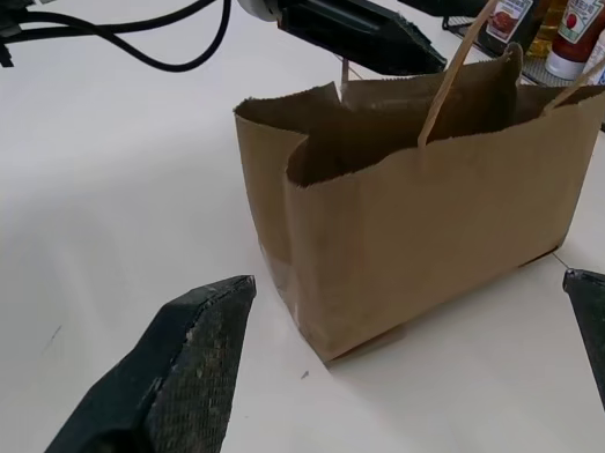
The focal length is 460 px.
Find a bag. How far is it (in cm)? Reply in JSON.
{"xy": [382, 223], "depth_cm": 23.7}
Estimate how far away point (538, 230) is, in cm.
33.1
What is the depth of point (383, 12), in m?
0.222
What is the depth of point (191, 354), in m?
0.069
